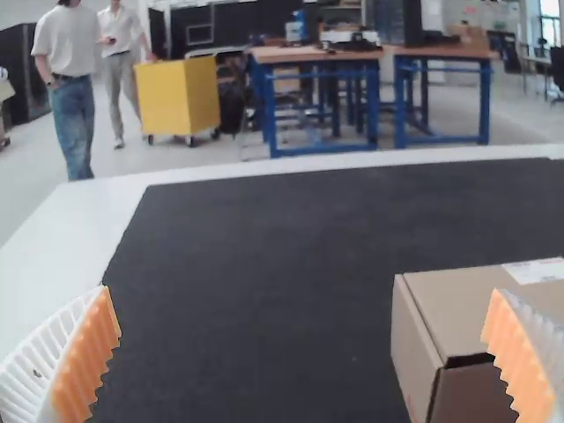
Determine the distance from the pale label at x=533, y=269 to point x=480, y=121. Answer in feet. The actual distance between the pale label at x=533, y=269 and point x=480, y=121 is close to 10.1 ft.
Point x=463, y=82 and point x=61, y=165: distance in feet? Straight-line distance, point x=463, y=82 to point x=61, y=165: 19.4 ft.
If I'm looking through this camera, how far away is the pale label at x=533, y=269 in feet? Measured from the camera, the pale label at x=533, y=269 is 1.2 ft away.
